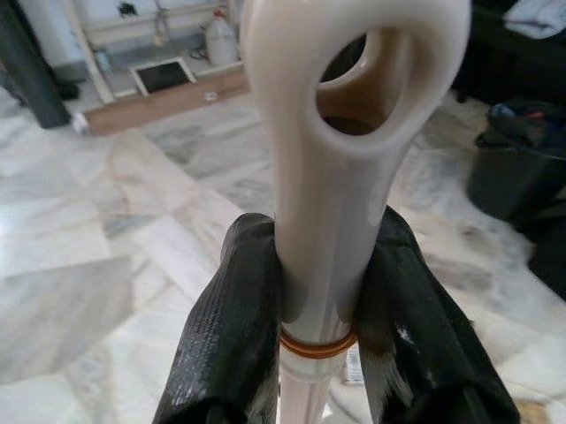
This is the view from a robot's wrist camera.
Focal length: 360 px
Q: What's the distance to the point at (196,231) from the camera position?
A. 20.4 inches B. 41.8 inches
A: B.
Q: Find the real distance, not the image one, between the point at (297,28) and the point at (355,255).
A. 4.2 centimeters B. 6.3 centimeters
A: A.
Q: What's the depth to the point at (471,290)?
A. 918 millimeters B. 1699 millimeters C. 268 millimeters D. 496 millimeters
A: A.
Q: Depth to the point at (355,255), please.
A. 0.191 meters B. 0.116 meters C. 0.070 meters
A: C.
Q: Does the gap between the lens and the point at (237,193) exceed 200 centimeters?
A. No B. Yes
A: A.
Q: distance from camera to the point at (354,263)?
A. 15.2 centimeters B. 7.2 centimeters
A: B.
